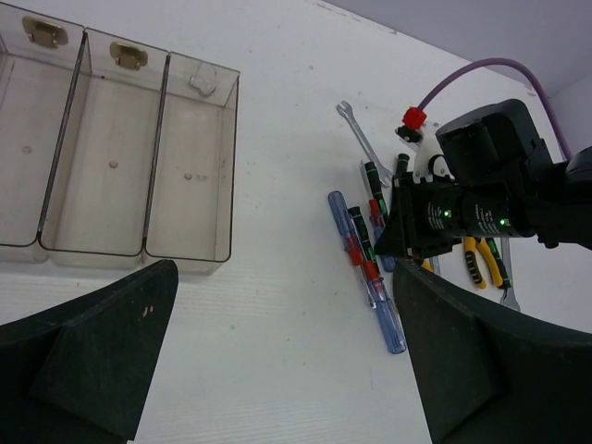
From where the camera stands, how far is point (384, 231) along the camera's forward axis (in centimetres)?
45.4

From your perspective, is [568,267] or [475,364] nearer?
[475,364]

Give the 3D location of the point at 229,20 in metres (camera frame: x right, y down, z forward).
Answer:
(-0.097, -0.292, 0.506)

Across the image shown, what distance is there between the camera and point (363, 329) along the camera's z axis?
0.445 metres

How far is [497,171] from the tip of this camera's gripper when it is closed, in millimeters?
234

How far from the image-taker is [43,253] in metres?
0.328

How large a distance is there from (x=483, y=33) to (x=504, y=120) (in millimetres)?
550

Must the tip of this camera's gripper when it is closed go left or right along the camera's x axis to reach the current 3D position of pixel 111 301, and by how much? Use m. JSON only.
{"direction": "left", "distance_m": 0.045}

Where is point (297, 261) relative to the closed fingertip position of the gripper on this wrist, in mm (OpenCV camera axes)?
(5, 24, 286)

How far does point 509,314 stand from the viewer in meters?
0.087

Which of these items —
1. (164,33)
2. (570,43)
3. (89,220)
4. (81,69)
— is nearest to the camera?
(89,220)

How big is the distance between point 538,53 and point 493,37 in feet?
0.418

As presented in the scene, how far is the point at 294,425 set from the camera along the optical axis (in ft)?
1.234

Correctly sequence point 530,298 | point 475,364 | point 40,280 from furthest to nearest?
point 530,298
point 40,280
point 475,364

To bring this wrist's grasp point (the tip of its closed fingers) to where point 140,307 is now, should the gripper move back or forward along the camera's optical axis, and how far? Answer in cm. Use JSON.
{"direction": "back", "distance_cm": 3.4}

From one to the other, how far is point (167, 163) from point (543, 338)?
15.70 inches

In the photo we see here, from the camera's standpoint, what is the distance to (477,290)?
1.802ft

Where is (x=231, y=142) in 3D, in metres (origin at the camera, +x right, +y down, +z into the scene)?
(-0.075, -0.094, 0.404)

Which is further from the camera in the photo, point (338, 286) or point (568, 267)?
point (568, 267)

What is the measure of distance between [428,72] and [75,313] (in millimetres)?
725

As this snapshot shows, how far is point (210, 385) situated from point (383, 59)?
0.574 meters

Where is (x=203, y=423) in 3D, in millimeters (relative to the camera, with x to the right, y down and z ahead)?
(-91, 187, 341)

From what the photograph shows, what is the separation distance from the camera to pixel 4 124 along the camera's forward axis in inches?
13.59

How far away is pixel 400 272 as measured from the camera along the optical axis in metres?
0.143

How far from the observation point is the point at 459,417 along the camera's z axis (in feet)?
0.299
